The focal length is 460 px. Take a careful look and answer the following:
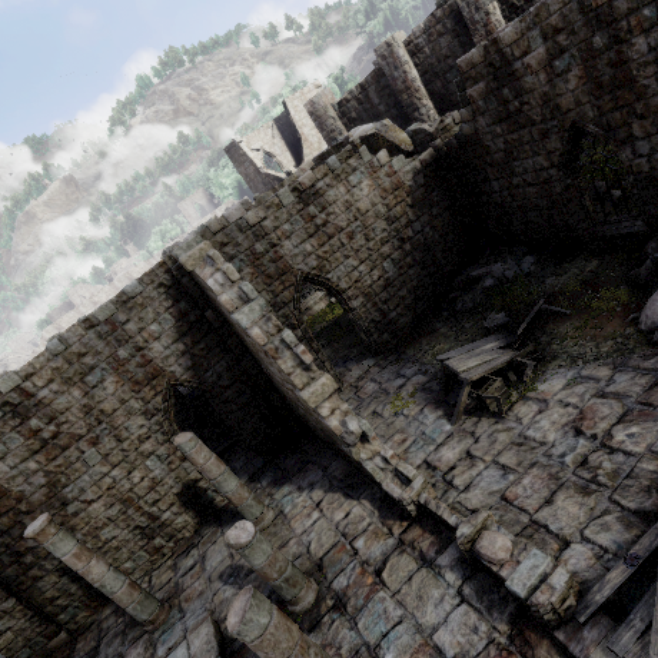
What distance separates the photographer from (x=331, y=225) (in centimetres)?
1533

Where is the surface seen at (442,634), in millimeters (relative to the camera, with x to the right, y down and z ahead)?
(1806, 4835, 6749)

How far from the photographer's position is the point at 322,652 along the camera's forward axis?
215 inches

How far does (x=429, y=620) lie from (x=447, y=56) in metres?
23.4

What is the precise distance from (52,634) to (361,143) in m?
20.3

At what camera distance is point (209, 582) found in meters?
11.6

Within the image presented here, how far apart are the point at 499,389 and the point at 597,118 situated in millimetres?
7014

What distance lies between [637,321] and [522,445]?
4.14 metres

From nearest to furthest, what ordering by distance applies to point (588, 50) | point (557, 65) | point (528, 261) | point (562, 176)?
1. point (588, 50)
2. point (557, 65)
3. point (562, 176)
4. point (528, 261)

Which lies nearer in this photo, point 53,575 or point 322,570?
point 322,570

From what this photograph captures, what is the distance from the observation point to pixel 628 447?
762 cm

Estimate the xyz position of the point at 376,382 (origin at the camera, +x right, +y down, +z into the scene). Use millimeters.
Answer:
(1650, 1833, 15210)

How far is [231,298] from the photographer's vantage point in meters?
9.97

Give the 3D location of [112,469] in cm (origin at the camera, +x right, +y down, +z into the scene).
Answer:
(-628, 415, 1353)

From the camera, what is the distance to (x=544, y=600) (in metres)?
5.60

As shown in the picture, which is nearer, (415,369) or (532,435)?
(532,435)

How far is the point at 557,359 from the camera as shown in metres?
10.8

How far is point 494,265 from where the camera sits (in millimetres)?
15494

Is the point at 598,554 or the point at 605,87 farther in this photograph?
the point at 605,87

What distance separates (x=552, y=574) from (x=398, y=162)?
44.5 feet

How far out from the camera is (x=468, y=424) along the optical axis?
35.4ft

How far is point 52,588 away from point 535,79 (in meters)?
19.2

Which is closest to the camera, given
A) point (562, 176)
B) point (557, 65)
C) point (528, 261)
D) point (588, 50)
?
point (588, 50)
